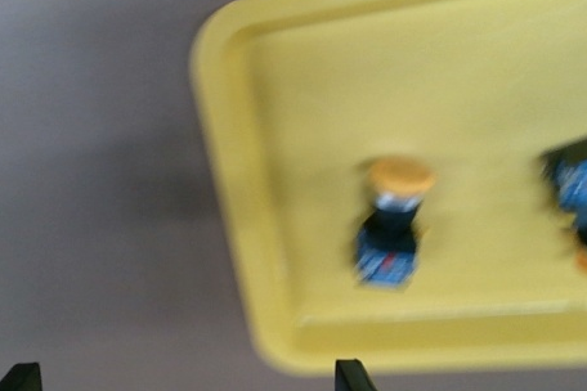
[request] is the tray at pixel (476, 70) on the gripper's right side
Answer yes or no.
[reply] Yes
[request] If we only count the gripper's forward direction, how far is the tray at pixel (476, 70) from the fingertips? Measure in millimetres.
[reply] 131
